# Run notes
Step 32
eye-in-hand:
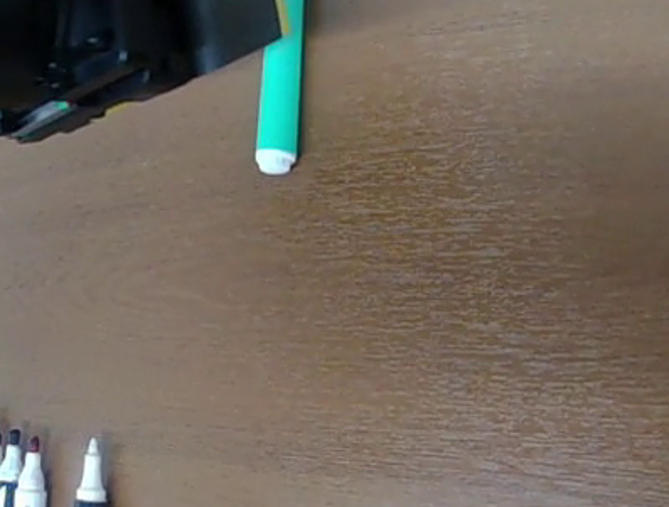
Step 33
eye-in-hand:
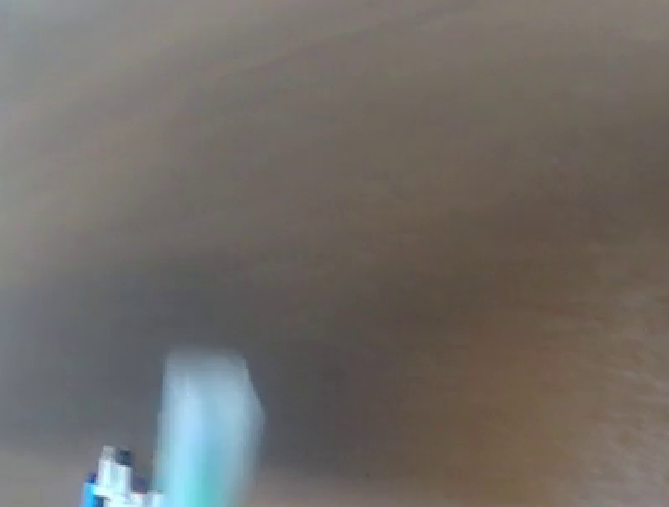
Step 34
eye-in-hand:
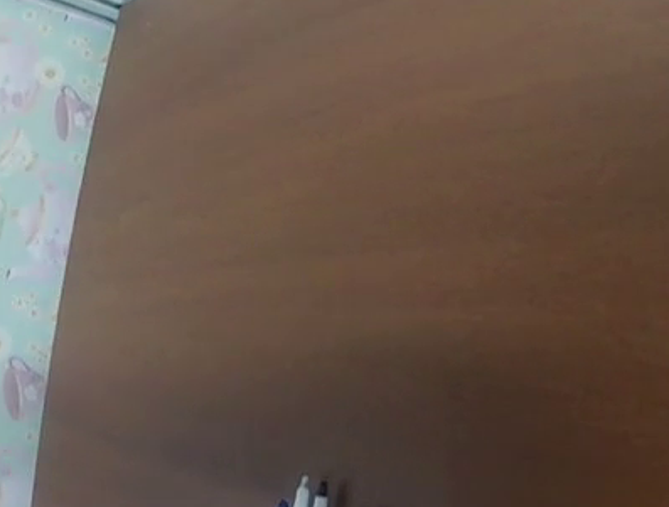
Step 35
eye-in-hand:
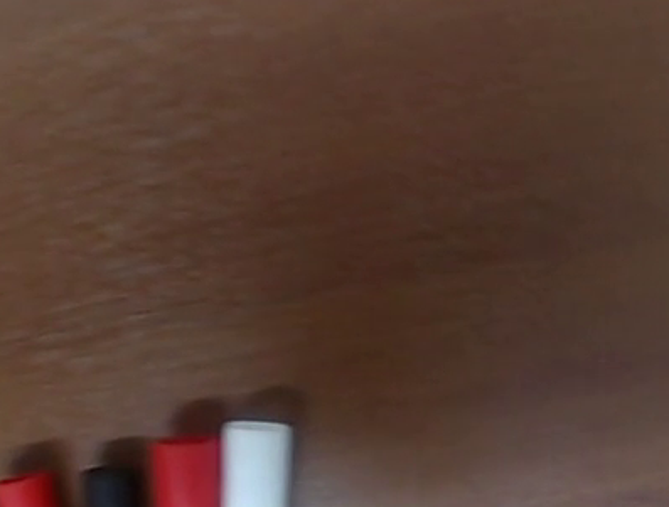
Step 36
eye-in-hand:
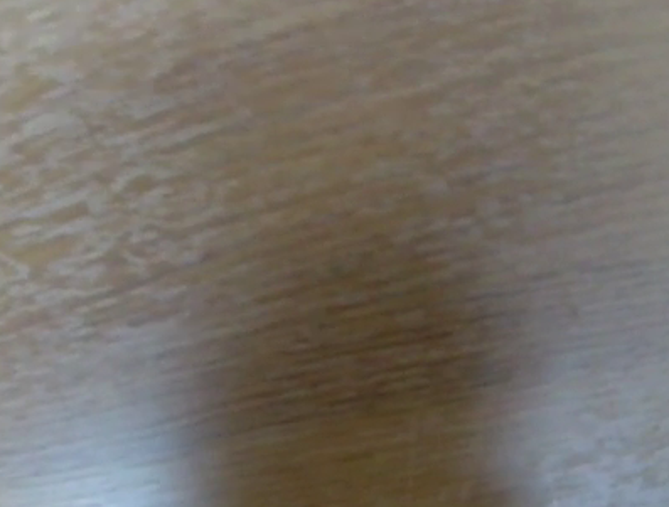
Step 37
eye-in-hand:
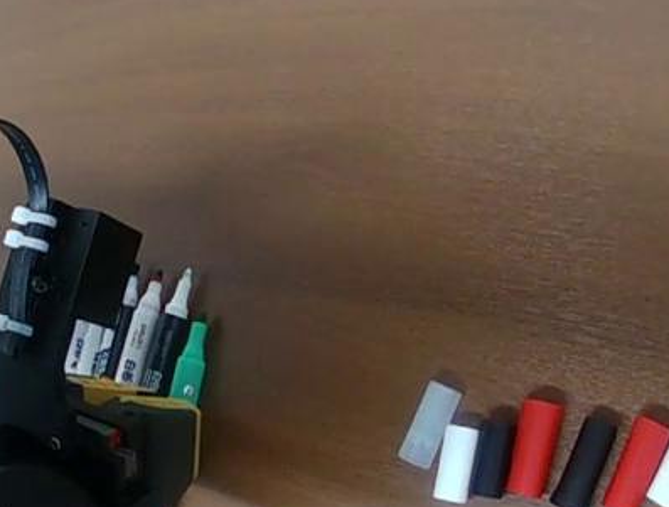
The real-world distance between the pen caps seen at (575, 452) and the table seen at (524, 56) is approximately 0.190 m.
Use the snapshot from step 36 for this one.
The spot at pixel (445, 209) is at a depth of 0.092 m.
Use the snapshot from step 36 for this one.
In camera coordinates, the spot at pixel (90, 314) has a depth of 0.095 m.
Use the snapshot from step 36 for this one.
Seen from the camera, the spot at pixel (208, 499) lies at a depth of 0.096 m.
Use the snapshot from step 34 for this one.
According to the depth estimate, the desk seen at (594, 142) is 0.292 m from the camera.
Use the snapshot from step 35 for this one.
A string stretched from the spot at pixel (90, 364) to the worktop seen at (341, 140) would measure 0.087 m.
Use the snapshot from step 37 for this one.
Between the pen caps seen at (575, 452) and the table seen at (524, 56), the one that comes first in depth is the pen caps.
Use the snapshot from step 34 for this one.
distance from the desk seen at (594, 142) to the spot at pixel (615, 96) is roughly 0.024 m
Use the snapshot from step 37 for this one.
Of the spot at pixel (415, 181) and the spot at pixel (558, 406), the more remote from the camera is the spot at pixel (415, 181).
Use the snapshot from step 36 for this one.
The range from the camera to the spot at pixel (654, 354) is 0.090 m.
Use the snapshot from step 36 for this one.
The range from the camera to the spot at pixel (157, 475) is 0.096 m.
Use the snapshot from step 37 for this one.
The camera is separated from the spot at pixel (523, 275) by 0.306 m.
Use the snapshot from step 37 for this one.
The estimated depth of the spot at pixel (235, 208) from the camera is 0.390 m.
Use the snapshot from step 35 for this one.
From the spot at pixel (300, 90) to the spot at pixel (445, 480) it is 0.105 m.
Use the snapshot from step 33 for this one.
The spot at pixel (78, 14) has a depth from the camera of 0.509 m.
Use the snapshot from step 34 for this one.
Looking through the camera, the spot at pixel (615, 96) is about 0.288 m away.
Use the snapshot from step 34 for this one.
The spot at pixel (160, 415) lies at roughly 0.493 m from the camera.
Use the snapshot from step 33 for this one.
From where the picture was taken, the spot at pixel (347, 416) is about 0.275 m away.
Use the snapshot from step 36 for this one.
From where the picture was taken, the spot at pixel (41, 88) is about 0.094 m away.
